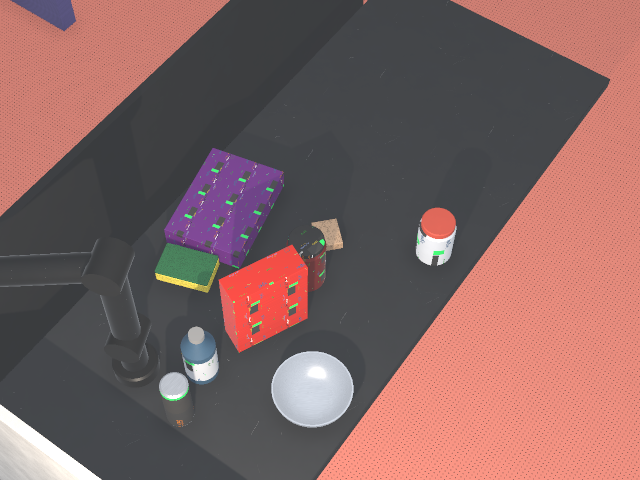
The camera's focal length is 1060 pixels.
[request] Where along the depth axis is the jar at [435, 236], counting from the camera? A rough figure will do.
[reply] Looks like 2.1 meters.
[request] the camera and the bottle at [200, 356] less than 0.9 meters apart?
[reply] No
[request] Distance of the bowl at [312, 389] from the lens? A rough figure will do.
[reply] That's 2.1 meters.
[request] what depth is pixel [137, 350] at
A rough figure will do.
[reply] That's 1.9 meters.
[request] I'd like the distance from the camera to pixel [318, 423]. A rough figure will do.
[reply] I'd say 2.0 meters.
[request] Say the depth of pixel [0, 363]. A rough figure will do.
[reply] Depth: 2.2 meters.
[request] depth of pixel [447, 290]
A rough figure will do.
[reply] I'd say 2.2 meters.
